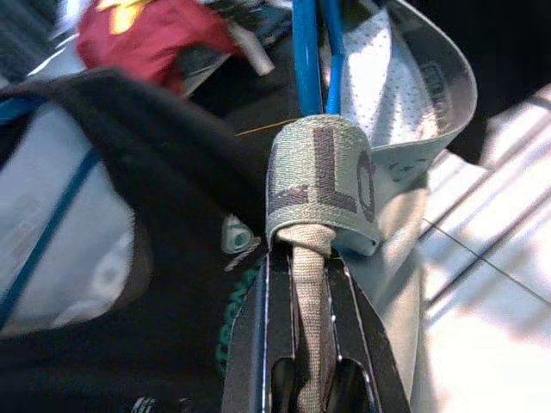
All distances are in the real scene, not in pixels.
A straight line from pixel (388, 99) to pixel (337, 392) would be 15.0 cm long.
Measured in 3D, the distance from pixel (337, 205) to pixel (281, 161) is 1.9 cm.
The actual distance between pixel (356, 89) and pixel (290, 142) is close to 9.2 cm.
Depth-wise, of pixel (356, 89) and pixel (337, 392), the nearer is pixel (337, 392).
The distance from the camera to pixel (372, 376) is 6.3 cm.
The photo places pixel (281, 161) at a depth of 9.5 cm.
